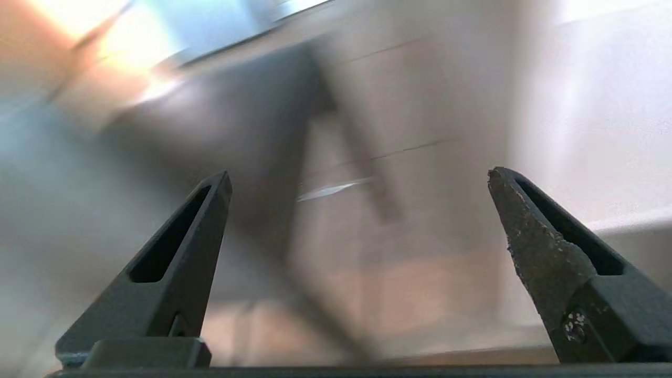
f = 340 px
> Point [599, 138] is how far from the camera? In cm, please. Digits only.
36.3
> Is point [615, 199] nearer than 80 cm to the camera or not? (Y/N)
Y
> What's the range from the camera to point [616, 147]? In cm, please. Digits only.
35.1
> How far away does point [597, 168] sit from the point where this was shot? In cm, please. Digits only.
34.6
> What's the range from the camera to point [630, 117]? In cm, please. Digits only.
36.5
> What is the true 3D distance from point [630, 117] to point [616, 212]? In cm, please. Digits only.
12.5
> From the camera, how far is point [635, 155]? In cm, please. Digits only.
34.0
